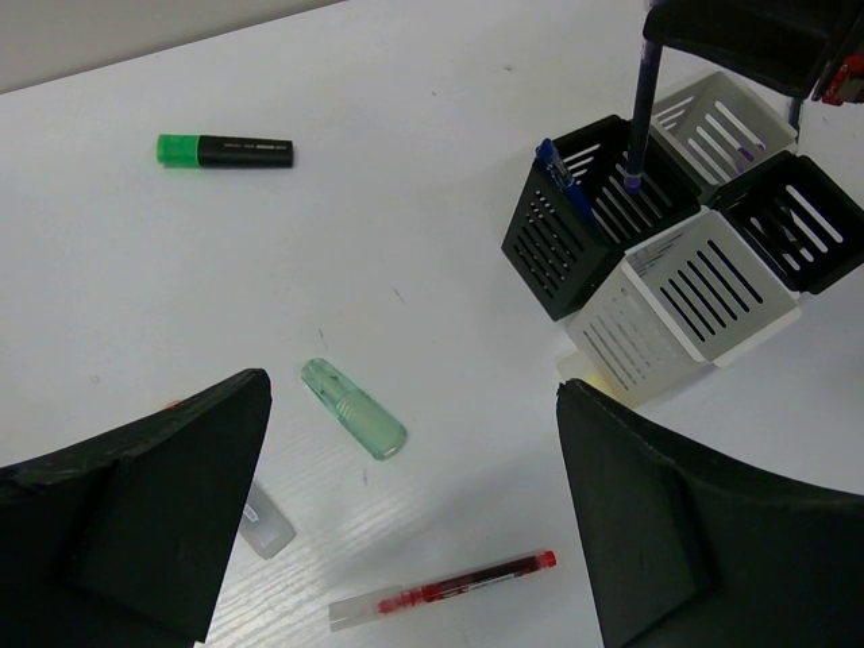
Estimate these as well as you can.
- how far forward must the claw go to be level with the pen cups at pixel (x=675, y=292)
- 185 millimetres
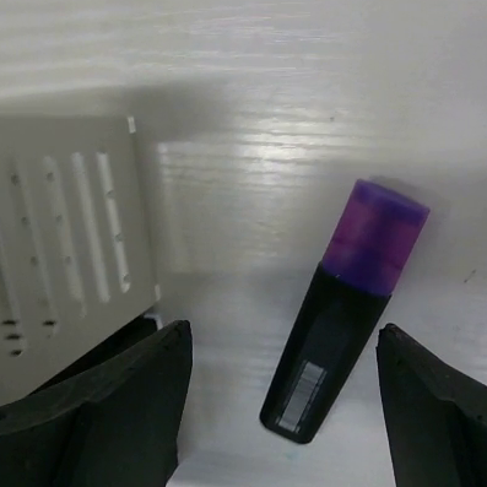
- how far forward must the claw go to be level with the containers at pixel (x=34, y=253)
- 8 millimetres
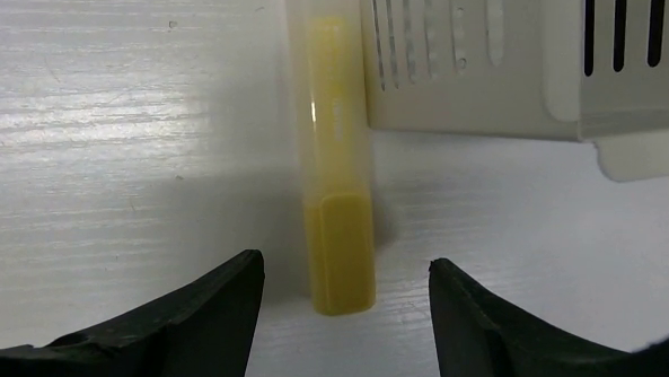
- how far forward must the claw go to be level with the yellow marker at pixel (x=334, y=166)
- 26 millimetres
